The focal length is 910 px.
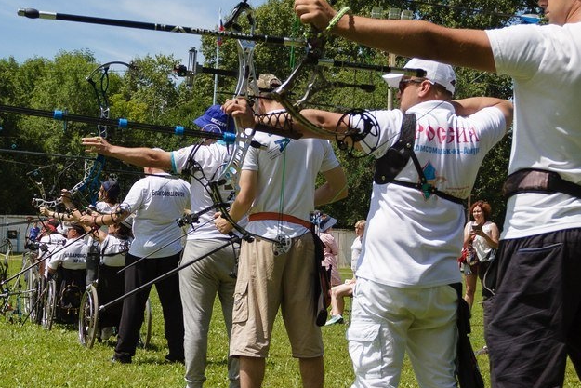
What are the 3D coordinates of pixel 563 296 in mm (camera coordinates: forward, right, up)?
(3017, 894, -335)

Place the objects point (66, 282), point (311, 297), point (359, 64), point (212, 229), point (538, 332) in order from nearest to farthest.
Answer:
point (538, 332)
point (359, 64)
point (311, 297)
point (212, 229)
point (66, 282)

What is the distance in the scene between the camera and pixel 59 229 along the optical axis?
12.5 meters

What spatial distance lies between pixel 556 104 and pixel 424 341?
4.64 feet

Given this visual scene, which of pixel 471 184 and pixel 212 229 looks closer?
pixel 471 184

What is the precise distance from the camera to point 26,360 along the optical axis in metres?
8.01

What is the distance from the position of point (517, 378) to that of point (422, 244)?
3.24 feet

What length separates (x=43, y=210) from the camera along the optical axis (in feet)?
40.6

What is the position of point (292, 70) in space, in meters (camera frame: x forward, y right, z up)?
(4.11, 0.01, 0.56)

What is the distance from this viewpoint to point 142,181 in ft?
26.6

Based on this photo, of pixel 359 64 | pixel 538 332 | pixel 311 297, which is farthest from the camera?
pixel 311 297

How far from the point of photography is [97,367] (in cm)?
786

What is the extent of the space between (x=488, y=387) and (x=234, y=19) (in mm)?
4836

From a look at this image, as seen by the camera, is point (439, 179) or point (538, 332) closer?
point (538, 332)

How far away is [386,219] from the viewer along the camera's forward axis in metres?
4.02

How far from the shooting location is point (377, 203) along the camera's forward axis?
4111 millimetres

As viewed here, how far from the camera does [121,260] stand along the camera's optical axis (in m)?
9.41

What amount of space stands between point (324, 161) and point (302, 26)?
81.9 inches

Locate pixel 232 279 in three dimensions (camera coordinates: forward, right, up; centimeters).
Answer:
(684, -44, -65)

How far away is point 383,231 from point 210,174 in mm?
2532

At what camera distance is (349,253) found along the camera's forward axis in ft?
159

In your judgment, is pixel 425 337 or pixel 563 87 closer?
pixel 563 87

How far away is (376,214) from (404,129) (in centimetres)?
40
